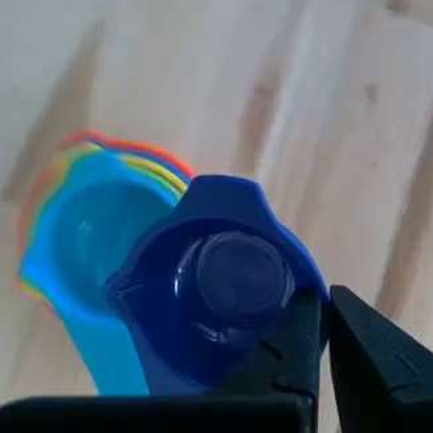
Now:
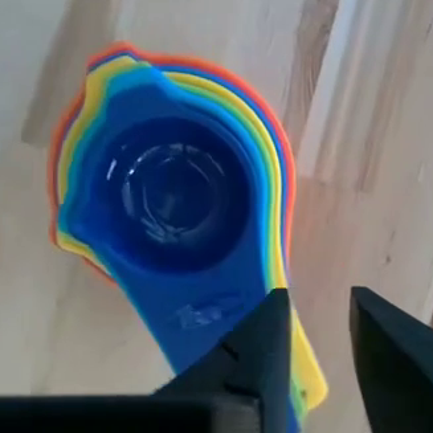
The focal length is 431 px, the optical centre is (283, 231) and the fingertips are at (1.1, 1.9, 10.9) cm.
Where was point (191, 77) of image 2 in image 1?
[138, 158]
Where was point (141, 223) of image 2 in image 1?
[86, 269]
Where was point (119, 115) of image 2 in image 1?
[78, 184]
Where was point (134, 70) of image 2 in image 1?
[93, 155]
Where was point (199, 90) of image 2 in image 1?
[141, 168]
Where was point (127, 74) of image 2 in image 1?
[88, 158]
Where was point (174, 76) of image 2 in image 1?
[125, 157]
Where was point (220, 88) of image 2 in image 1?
[158, 166]
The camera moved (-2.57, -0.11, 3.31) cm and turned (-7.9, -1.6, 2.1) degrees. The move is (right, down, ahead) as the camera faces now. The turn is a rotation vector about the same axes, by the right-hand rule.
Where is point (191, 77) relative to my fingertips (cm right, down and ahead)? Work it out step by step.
Same point in image 1: (138, 158)
Lens distortion: small
With the camera's turn undone = (138, 158) rotated by (7.9, 1.6, -2.1) degrees = (143, 101)
Shift in x = 143 - 191 = -48 px
Pixels from centre = 143 - 283 = -140 px
Depth = (focal length * move right - pixels from centre * move ahead) / shift = (431 * (-2.57) - (-140) * 3.31) / (-48) = (-1107.67 - (-463.4)) / (-48) = -644.27 / (-48) = 13.4 cm
Right of the camera = (x - centre x) * depth / focal length = (191 - 283) * 13.4 / 431 = -2.9 cm
Down from the camera = (y - centre y) * depth / focal length = (77 - 231) * 13.4 / 431 = -4.8 cm
From the fingertips = (right, down, depth) - fingertips = (-2.9, -4.8, 13.4) - (1.1, 1.9, 10.9) = (-4.0, -6.7, 2.5) cm
Is that point where the fingertips would close? no
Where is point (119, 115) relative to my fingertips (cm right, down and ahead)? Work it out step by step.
Same point in image 1: (78, 184)
Lens distortion: small
With the camera's turn undone = (78, 184) rotated by (7.9, 1.6, -2.1) degrees = (85, 131)
Shift in x = 85 - 119 = -34 px
Pixels from centre = 85 - 283 = -198 px
Depth = (focal length * move right - pixels from centre * move ahead) / shift = (431 * (-2.57) - (-198) * 3.31) / (-34) = (-1107.67 - (-655.38)) / (-34) = -452.29 / (-34) = 13.3 cm
Right of the camera = (x - centre x) * depth / focal length = (119 - 283) * 13.3 / 431 = -5.1 cm
Down from the camera = (y - centre y) * depth / focal length = (115 - 231) * 13.3 / 431 = -3.6 cm
From the fingertips = (right, down, depth) - fingertips = (-5.1, -3.6, 13.3) - (1.1, 1.9, 10.9) = (-6.2, -5.5, 2.4) cm
Is that point where the fingertips would close? no
